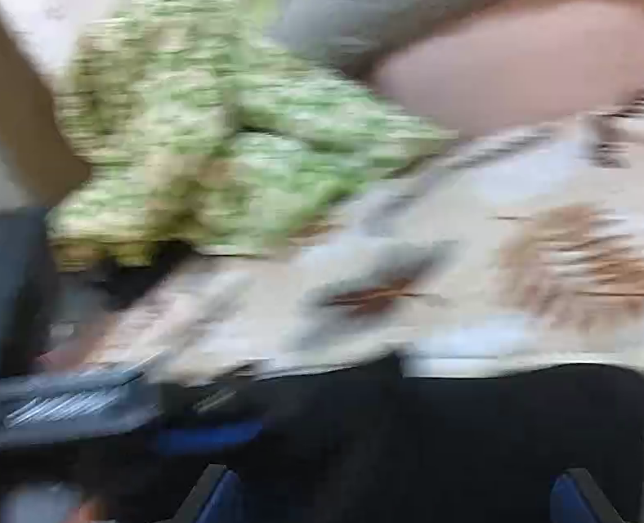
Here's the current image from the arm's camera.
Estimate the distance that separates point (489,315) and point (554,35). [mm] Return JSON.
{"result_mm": 380}
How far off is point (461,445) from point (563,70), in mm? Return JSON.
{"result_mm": 470}
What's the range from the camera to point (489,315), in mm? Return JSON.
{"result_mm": 310}
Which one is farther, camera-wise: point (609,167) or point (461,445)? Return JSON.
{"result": "point (609,167)"}
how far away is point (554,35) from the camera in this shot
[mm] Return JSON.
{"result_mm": 491}
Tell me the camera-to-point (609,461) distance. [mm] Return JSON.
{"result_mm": 166}
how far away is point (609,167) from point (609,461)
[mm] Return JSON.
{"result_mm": 282}
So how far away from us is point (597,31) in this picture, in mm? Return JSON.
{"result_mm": 460}
